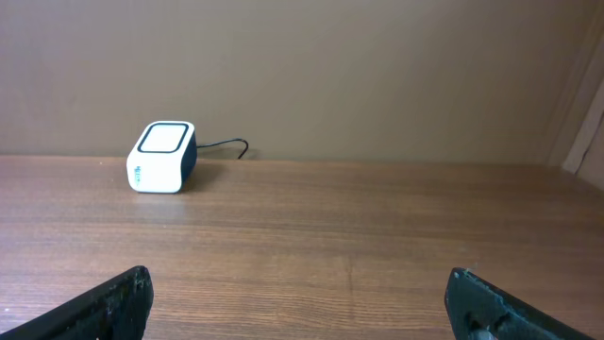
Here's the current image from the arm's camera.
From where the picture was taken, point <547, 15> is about 0.524 meters away.
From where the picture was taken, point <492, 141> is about 0.620 meters away.
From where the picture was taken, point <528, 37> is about 0.539 meters away.
